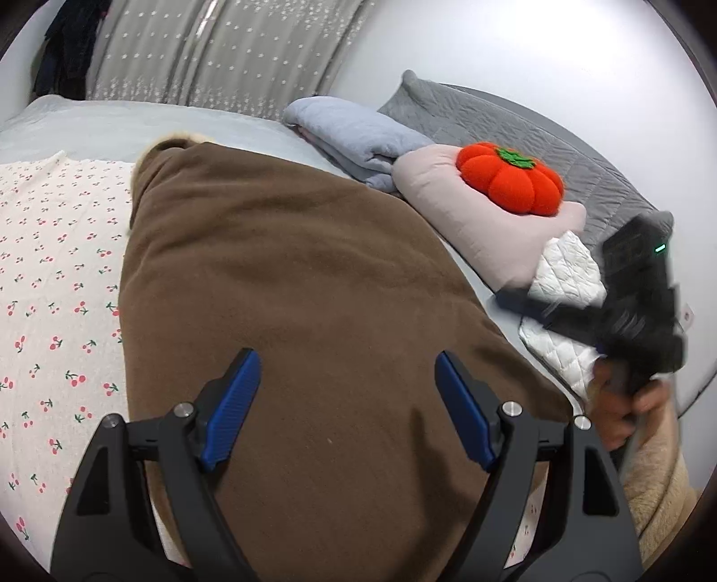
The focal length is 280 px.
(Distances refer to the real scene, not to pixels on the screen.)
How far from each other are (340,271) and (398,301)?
4.3 cm

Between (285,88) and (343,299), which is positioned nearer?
(343,299)

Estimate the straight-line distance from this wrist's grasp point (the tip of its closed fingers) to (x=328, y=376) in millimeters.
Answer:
14

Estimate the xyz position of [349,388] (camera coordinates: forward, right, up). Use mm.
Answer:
(131, 0, -51)

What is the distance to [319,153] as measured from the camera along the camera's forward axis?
3.058ft

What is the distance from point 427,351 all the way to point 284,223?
4.94 inches

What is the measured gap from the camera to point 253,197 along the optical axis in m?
0.180

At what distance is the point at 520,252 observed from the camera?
0.536 metres

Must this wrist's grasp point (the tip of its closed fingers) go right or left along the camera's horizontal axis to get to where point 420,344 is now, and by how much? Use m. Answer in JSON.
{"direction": "right", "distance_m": 0.045}

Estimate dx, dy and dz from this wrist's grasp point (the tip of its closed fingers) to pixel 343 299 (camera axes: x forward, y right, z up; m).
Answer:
(0.037, -0.003, 0.027)

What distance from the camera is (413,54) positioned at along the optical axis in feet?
4.349

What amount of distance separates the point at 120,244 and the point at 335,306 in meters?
0.235

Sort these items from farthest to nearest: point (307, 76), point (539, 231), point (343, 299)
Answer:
point (307, 76) → point (539, 231) → point (343, 299)

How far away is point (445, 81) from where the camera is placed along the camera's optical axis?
3.947ft

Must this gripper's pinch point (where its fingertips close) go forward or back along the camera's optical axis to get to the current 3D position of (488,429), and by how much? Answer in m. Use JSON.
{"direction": "back", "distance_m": 0.065}

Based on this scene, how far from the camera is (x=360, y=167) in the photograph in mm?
795

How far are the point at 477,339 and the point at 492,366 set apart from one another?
0.073ft

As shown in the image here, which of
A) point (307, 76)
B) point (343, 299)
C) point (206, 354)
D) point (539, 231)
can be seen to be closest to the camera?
point (206, 354)

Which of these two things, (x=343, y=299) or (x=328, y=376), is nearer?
(x=328, y=376)

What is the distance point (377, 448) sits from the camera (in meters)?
0.112

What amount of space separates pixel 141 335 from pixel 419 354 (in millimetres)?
157

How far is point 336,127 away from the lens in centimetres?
83.9

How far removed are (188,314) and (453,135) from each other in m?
1.380

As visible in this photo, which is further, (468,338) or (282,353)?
(468,338)

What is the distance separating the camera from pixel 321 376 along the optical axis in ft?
0.428

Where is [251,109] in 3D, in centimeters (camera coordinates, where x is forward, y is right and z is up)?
(176.5, -76.9, 139.5)

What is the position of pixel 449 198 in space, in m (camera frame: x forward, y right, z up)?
(0.666, 0.263, 0.229)
